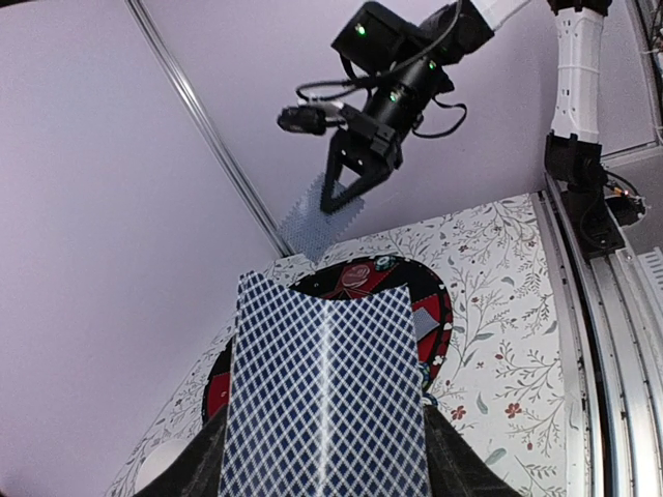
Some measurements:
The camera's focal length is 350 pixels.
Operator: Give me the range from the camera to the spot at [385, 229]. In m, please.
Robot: 0.896 meters
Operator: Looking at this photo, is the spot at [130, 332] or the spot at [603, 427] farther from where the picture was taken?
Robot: the spot at [130, 332]
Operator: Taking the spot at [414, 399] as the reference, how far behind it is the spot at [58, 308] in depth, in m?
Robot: 0.418 meters
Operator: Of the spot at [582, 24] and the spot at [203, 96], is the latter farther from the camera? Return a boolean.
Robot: true
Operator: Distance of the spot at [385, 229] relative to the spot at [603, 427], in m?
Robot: 0.698 meters
